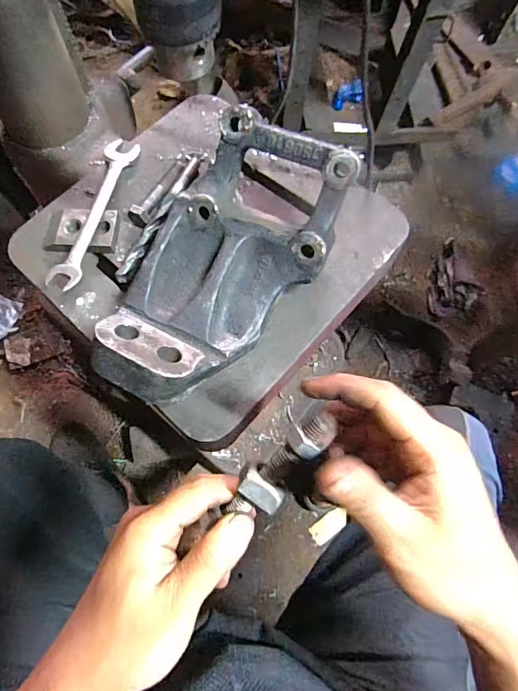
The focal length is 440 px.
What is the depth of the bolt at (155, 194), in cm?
44.7
